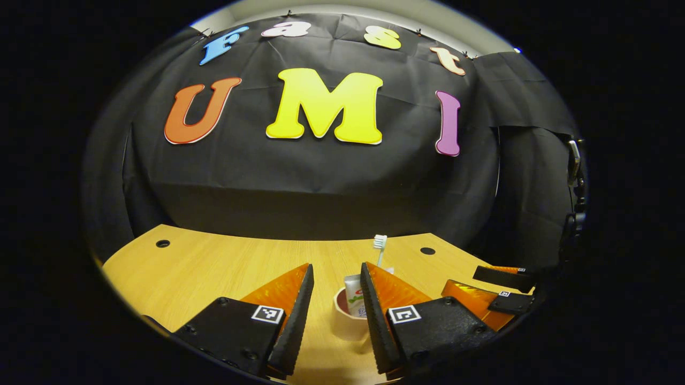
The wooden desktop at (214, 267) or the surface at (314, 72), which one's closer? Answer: The wooden desktop at (214, 267)
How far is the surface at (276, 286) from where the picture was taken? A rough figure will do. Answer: Approx. 9cm
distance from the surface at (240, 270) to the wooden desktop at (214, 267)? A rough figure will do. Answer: Approx. 7cm
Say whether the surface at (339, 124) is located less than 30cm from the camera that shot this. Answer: No
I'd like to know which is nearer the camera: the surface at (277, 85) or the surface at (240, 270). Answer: The surface at (240, 270)
